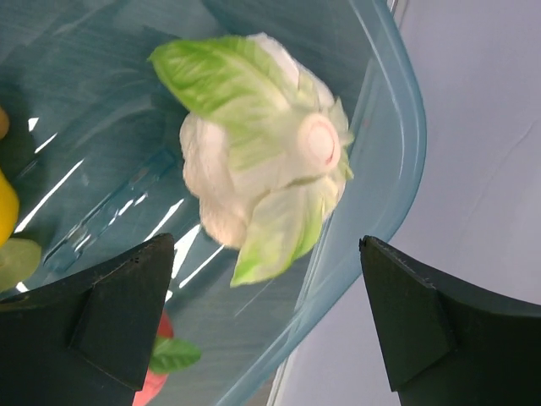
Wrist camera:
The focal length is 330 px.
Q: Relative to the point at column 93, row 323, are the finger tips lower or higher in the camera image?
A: Higher.
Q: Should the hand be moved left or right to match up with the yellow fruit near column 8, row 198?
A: Left.
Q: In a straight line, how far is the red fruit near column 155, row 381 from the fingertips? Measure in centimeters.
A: 11.4 centimeters.
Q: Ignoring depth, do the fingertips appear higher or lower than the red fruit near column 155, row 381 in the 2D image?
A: Higher.
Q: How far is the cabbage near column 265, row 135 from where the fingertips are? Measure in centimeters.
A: 5.4 centimeters.
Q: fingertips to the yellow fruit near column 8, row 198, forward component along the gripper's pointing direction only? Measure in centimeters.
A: 1.9 centimeters.
